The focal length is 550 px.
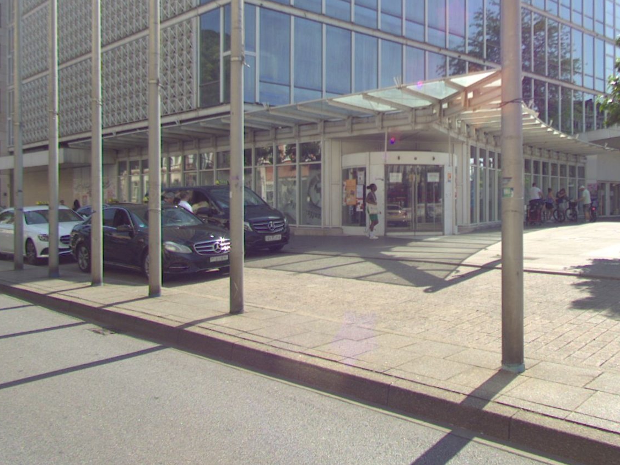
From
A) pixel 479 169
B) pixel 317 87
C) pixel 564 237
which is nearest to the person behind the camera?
pixel 564 237

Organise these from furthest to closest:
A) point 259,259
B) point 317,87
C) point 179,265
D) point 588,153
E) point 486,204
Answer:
point 588,153
point 486,204
point 317,87
point 259,259
point 179,265

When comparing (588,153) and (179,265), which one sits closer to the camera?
(179,265)

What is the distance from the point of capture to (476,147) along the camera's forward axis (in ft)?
69.2

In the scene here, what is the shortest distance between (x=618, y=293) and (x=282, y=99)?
55.9ft

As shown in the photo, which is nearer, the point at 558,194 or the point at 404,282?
the point at 404,282

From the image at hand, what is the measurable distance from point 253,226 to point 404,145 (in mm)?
8036

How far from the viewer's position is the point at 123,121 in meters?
27.7

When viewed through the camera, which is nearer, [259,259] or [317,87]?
[259,259]

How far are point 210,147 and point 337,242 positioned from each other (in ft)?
30.4

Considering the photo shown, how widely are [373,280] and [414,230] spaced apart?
12265 mm

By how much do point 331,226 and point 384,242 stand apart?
2.34 metres

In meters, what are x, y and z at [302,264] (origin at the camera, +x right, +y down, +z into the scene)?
(-0.14, 0.68, 12.19)

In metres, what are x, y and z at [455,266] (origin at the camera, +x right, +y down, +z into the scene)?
(2.95, 0.67, 10.98)

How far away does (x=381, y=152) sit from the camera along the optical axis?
17.7 meters

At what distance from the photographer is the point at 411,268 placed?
1104 centimetres

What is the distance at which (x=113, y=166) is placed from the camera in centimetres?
3058

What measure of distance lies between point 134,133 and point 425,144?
15.3 metres

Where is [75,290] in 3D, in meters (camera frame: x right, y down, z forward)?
(-3.90, 0.92, 9.68)

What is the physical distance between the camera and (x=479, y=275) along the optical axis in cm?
973

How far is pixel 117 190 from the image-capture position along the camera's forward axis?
100ft

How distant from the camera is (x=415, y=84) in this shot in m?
13.4

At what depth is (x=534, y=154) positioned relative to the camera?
27168mm
